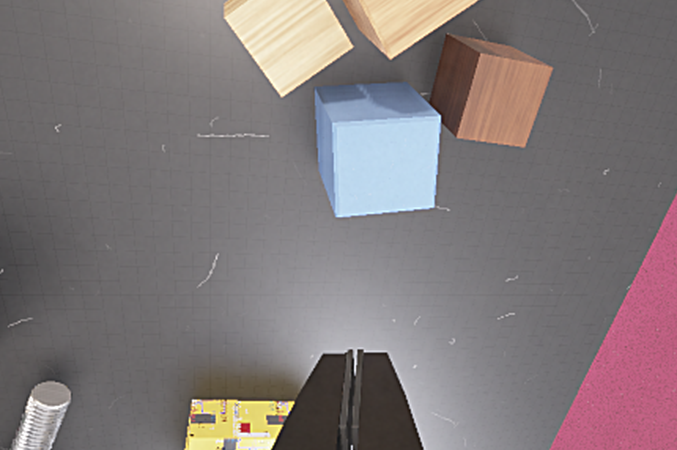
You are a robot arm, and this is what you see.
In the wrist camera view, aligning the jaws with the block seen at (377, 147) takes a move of 0 cm to the right and 4 cm up.
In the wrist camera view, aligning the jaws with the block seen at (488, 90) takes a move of 5 cm to the right and 6 cm up.
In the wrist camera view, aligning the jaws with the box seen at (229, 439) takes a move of 9 cm to the left and 14 cm down.
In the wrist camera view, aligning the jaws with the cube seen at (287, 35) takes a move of 3 cm to the left and 8 cm up.
